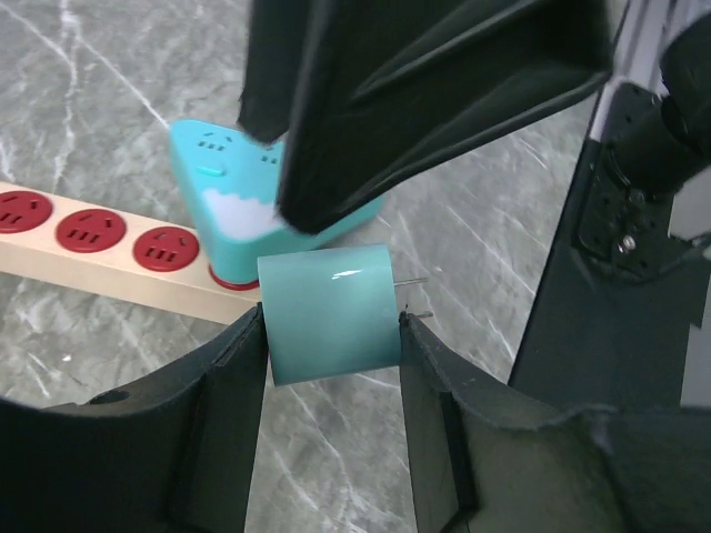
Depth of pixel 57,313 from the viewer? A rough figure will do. 266 mm
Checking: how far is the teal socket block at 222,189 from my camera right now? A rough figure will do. 250 mm
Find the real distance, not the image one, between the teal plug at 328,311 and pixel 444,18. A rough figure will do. 84 mm
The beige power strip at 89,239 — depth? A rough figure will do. 246 mm
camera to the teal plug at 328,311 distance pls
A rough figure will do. 134 mm
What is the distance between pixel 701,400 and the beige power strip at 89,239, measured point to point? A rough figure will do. 415 mm
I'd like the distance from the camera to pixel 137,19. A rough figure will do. 364 mm
